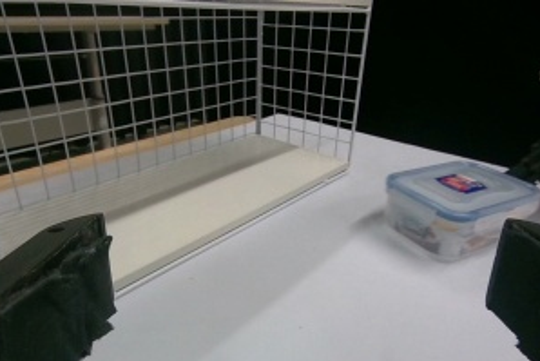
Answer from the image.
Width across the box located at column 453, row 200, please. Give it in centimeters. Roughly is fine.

About 13 cm.

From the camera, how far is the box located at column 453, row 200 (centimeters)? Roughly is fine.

About 33 cm.

